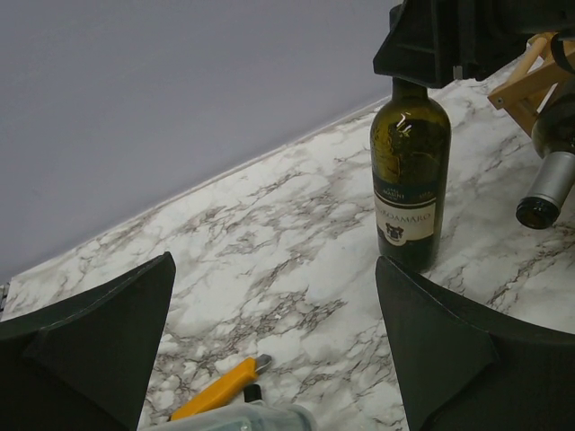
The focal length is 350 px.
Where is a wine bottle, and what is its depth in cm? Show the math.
Pixel: (410, 136)
Endpoints: (373, 171), (445, 179)
Span in pixels = √((445 - 373)² + (179 - 171)²) = 72 px
Actual span ≈ 7.0 cm
Distance from the camera = focal length × actual span / span in pixels = 350 × 7.0 / 72 = 34.0 cm
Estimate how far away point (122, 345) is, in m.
0.102
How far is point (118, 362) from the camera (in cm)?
9.9
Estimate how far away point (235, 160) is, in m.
0.670
